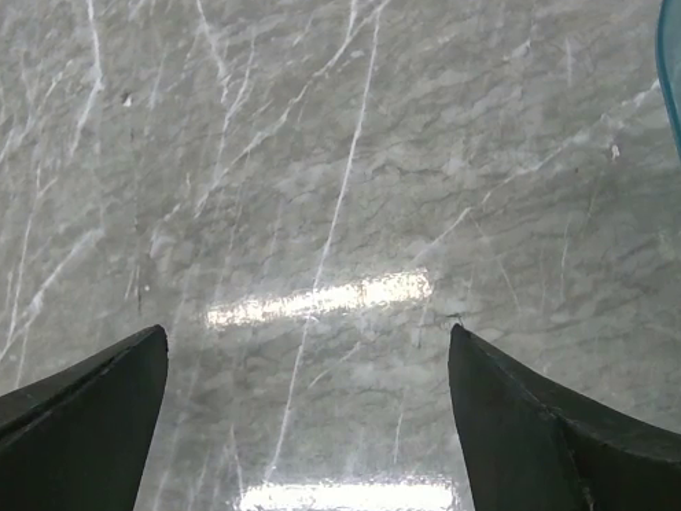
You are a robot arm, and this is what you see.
Query: Point (x=175, y=397) closer than 20 cm to the lens?
Result: Nope.
Query: Of point (x=479, y=44) and point (x=254, y=48), which one is farther from the camera?
Result: Point (x=254, y=48).
Query: How far from the camera would you say point (x=345, y=436) is (centimeters)?
Result: Roughly 33.5 cm.
